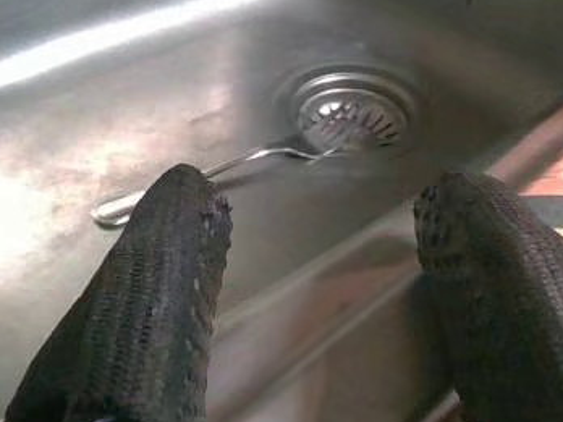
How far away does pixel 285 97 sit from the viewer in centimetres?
45.7

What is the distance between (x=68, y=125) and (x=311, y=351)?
358 mm

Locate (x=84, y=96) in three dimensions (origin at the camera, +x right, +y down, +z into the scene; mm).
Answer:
(-133, -78, 430)

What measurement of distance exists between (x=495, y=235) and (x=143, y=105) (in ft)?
1.25

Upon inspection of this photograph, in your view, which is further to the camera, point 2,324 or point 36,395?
point 2,324

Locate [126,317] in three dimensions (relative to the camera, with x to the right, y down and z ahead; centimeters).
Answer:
(-1.6, 1.1, 6.8)

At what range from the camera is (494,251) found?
0.08 metres

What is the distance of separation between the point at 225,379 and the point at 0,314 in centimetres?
28.0

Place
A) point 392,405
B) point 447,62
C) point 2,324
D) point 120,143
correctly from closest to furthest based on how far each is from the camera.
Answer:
point 392,405
point 2,324
point 120,143
point 447,62

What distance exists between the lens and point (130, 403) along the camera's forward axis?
2.42 inches

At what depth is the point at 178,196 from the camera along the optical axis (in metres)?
0.09

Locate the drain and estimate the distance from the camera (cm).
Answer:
(353, 109), 45.5 cm

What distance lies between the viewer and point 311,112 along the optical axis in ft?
1.48

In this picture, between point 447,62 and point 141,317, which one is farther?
point 447,62

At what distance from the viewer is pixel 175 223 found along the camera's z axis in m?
0.08

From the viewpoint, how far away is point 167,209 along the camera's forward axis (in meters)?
0.09

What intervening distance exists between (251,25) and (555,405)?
467 mm

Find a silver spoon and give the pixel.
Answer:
(118, 209)

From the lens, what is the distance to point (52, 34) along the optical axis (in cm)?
43.1
